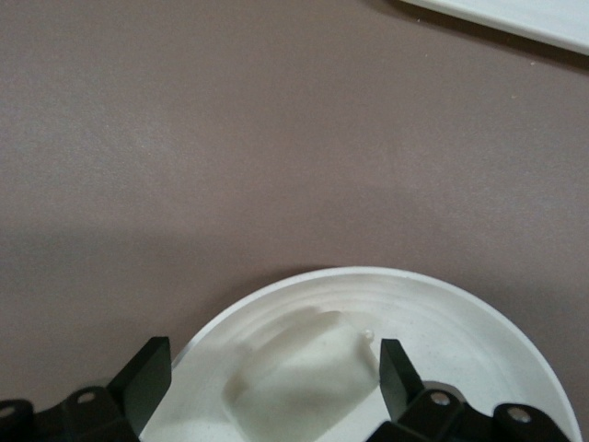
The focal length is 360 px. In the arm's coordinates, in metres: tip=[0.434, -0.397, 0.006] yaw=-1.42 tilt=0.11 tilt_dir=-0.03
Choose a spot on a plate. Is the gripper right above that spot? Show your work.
Plate: pixel (461, 344)
Going straight down, the gripper lands at: (275, 352)
Offset right in the image ~ 0.092 m
Offset up in the image ~ 0.001 m
Image right, in the arm's axes = (cos(yaw), sin(yaw)) = (cos(-1.42), sin(-1.42)) = (0.150, -0.989)
Image up, in the arm's axes = (-sin(yaw), cos(yaw)) = (0.989, 0.150)
Move = offset right * image right + offset up * image up = 0.092 * (0.150, -0.989) + 0.001 * (0.989, 0.150) = (0.015, -0.091) m
New position = tip + move = (0.434, -0.397) + (0.015, -0.091) = (0.449, -0.488) m
Distance to move = sqrt(0.015**2 + (-0.091)**2) = 0.092 m
Lined up (within 0.02 m)? 0.092 >= 0.02, so no
